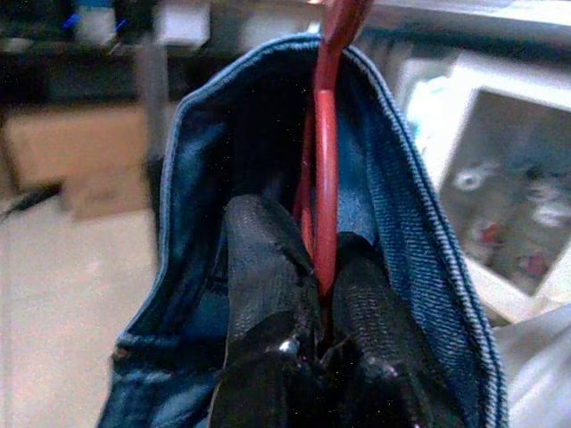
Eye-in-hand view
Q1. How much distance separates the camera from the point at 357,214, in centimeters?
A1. ~11 cm

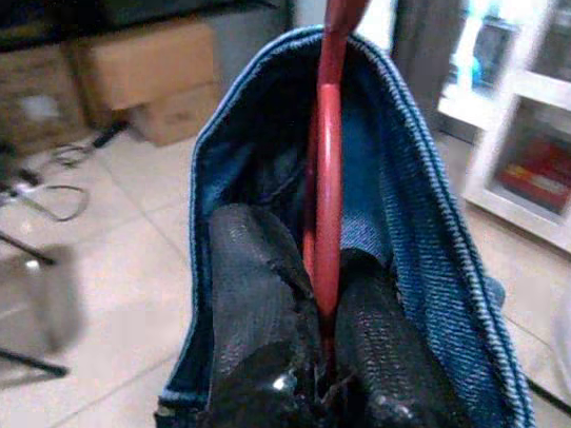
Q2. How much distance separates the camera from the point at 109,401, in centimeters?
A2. ~85 cm

